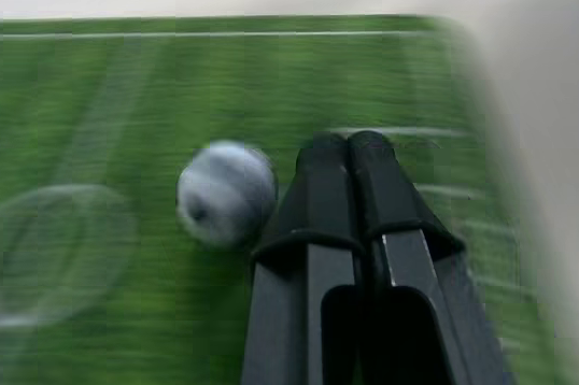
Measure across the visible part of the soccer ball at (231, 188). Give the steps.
Physical span: about 2.5 cm
Opposite edges: (188, 232), (264, 155)
Span in pixels = sqrt((264 - 188)^2 + (232 - 155)^2) = 108 px
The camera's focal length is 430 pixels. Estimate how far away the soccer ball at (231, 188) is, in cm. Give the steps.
Distance from the camera = focal length * physical span / span in pixels = 430 * 2.5 / 108 = 10.0 cm
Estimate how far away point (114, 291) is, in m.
0.100
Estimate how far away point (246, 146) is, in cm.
12.2
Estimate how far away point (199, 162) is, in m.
0.097
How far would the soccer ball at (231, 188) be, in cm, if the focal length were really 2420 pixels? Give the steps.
Distance from the camera = focal length * physical span / span in pixels = 2420 * 2.5 / 108 = 56.0 cm
